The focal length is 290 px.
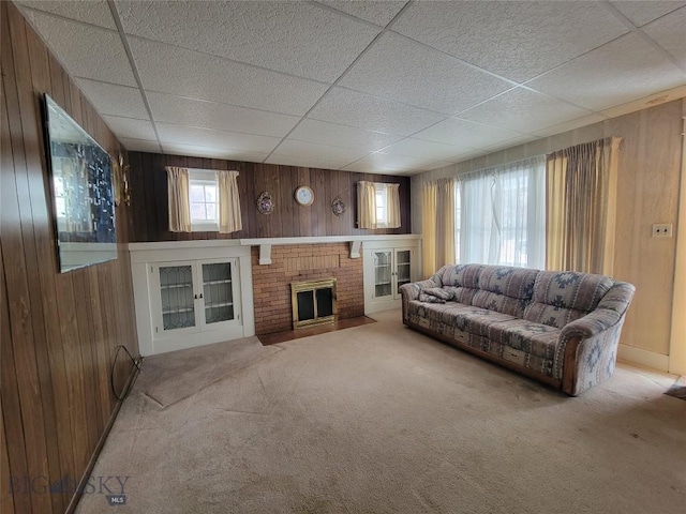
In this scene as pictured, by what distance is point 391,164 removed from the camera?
176 inches

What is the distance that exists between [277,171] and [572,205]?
3.67 metres

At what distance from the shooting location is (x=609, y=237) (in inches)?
115

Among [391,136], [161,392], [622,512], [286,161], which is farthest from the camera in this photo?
[286,161]

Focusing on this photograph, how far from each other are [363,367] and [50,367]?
7.52 ft

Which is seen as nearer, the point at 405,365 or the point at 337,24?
the point at 337,24

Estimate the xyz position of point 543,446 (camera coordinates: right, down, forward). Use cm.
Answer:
(123, 116, 179)

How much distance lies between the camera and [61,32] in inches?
57.1

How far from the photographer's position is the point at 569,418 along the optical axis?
2053mm

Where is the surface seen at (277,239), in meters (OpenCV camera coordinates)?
(-0.89, -0.24, 3.98)

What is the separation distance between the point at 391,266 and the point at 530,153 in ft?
8.49

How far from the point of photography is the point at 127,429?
2.07 metres

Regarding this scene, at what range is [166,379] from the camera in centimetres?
280

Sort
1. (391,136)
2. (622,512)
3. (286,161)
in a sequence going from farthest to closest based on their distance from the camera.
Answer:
(286,161) > (391,136) > (622,512)

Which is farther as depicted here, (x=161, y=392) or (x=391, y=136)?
(x=391, y=136)

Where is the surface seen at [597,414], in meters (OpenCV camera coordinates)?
(1.80, 1.12, 2.08)

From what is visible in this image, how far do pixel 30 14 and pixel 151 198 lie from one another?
247cm

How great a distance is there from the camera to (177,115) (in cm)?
246

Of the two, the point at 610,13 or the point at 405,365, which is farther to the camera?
the point at 405,365

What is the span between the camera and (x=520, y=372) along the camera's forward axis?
2.66m

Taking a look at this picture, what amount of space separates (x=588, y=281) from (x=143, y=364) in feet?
15.1

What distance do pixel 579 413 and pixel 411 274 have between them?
3.44 m

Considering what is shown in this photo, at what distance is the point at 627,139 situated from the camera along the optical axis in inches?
109
